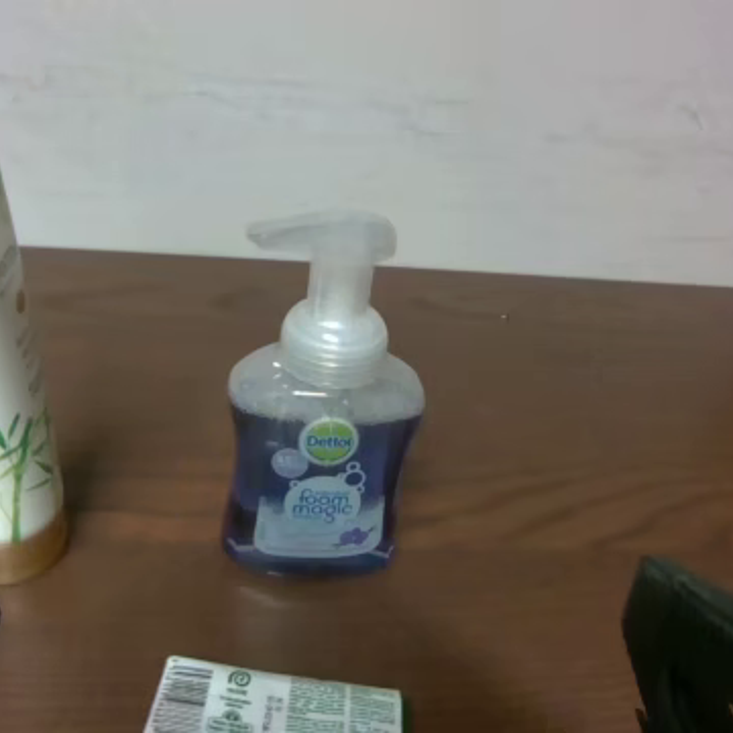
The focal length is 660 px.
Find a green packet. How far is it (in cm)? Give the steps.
Location: (216, 699)
Endpoints: (157, 694), (400, 694)
Apparent span = 400 - 157 = 243 px
Actual span: about 8.4 cm
Distance = focal length * actual span / apparent span = 660 * 8.4 / 243 = 22.8 cm
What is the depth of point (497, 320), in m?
0.554
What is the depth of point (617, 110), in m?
0.550
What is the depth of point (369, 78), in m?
0.528
